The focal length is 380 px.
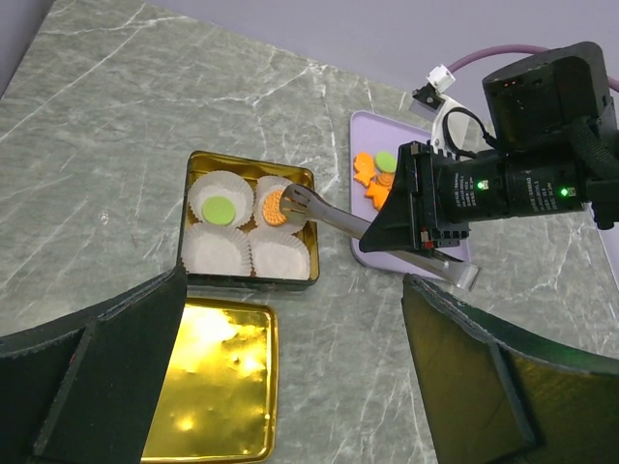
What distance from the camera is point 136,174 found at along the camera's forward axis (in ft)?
1.645

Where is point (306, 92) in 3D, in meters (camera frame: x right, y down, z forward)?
(-0.003, -0.256, 0.679)

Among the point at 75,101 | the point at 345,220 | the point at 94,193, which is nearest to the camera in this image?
the point at 345,220

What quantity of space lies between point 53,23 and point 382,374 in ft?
2.266

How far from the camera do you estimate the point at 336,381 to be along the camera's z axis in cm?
48.2

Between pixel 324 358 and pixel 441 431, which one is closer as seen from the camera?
pixel 441 431

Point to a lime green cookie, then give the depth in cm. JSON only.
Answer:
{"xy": [219, 207], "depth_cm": 50.2}

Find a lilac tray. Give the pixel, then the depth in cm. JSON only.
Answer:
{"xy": [373, 126], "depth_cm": 70.0}

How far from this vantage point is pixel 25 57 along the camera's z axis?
1.693 ft

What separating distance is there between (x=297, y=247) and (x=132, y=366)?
1.380ft

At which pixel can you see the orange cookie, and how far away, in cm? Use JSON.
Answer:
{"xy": [272, 209], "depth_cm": 52.6}

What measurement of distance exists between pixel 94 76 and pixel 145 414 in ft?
1.878

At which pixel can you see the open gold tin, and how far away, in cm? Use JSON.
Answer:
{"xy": [242, 163], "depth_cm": 51.8}

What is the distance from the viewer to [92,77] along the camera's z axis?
0.538m

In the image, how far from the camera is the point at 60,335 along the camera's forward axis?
0.081 m

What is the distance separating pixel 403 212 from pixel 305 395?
257 millimetres

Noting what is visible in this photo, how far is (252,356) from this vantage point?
456mm

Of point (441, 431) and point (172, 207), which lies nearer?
point (441, 431)

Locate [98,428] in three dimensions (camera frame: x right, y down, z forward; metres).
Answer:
(-0.050, 0.046, 0.088)

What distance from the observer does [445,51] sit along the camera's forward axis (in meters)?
0.706

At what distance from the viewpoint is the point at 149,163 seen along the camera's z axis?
515 mm
